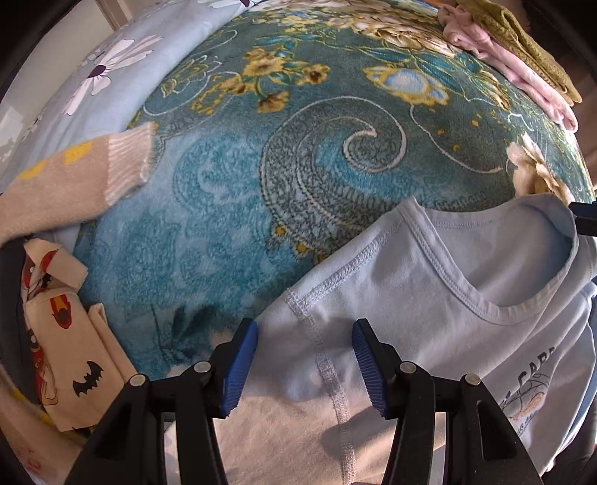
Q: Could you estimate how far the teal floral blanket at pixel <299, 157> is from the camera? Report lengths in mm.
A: approx. 147 millimeters
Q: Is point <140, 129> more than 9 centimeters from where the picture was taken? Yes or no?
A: yes
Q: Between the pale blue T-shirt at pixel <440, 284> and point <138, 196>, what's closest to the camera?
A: the pale blue T-shirt at pixel <440, 284>
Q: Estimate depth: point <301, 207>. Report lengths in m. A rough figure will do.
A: approx. 0.14 meters
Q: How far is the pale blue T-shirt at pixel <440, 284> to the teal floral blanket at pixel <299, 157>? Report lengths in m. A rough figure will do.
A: approx. 0.12 meters
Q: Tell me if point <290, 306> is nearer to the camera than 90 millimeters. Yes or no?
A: no
